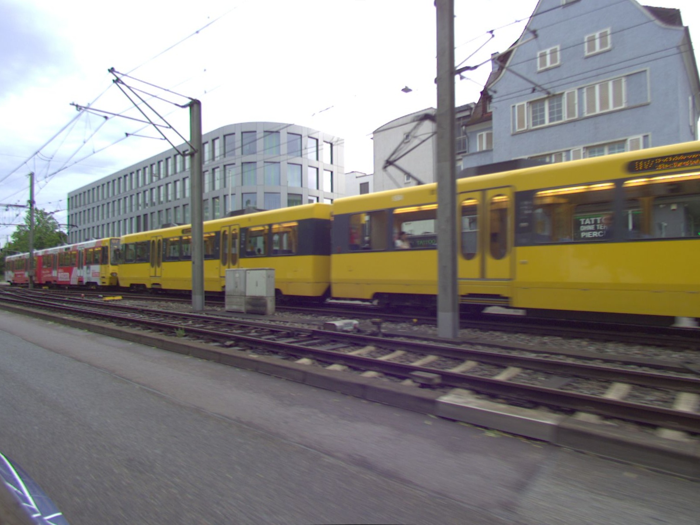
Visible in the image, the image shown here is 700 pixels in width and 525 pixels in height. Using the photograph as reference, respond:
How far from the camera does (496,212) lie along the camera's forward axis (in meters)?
9.75

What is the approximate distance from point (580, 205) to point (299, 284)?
8.86 metres

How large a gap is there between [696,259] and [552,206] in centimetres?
383

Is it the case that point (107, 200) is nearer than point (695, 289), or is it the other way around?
point (695, 289)

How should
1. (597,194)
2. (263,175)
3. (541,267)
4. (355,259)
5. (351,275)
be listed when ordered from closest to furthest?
1. (541,267)
2. (597,194)
3. (355,259)
4. (351,275)
5. (263,175)

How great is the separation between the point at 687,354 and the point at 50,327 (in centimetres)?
1441

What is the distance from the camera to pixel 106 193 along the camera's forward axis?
7790 centimetres

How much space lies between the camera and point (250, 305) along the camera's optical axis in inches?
543

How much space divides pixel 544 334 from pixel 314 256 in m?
7.34

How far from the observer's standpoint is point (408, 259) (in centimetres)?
1136

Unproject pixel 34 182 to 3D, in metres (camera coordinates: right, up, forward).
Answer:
(-29.90, 7.36, 42.30)

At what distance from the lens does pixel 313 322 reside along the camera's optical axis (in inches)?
458

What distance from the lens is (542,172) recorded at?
9006 millimetres

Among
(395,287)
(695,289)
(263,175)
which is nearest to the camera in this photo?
(695,289)

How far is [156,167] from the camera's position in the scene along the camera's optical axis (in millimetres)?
64702

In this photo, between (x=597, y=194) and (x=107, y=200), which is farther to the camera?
(x=107, y=200)

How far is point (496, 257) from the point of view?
9663 mm

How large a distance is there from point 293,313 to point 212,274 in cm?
585

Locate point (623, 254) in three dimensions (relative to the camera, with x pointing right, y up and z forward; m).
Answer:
(5.06, 0.14, 7.92)

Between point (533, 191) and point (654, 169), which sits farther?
point (533, 191)

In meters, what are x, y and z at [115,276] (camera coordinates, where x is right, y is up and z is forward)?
(-14.37, -0.82, 27.29)

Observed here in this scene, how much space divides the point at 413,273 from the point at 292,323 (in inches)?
135

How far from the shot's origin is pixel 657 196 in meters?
9.63
